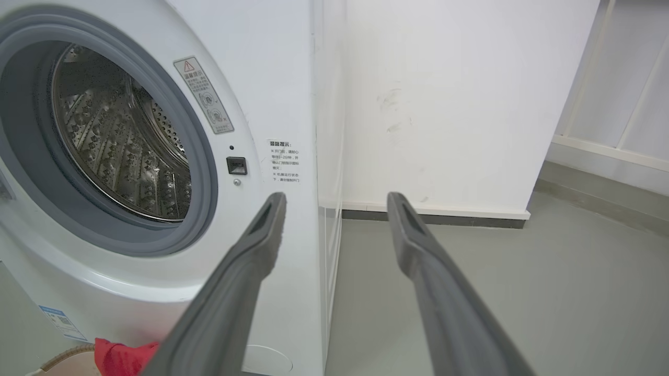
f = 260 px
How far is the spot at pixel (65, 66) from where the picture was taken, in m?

0.380 m

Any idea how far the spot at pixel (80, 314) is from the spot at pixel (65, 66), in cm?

46.7 cm

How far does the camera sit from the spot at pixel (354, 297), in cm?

70.9 cm

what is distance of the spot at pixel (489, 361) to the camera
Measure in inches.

2.1 in

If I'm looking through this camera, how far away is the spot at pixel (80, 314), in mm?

487 mm

